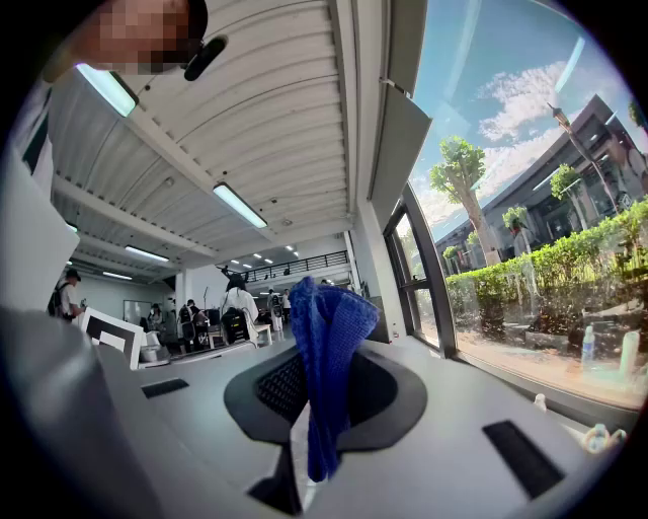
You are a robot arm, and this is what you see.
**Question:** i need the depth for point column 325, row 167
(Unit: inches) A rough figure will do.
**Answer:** 82 in

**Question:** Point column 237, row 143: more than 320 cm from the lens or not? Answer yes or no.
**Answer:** no

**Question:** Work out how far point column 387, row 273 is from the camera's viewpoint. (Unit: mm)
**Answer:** 2162 mm

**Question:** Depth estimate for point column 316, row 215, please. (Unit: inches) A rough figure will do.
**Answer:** 131 in

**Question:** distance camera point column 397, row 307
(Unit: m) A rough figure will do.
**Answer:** 2.03 m

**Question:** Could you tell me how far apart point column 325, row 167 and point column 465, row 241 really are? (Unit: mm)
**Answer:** 2023 mm

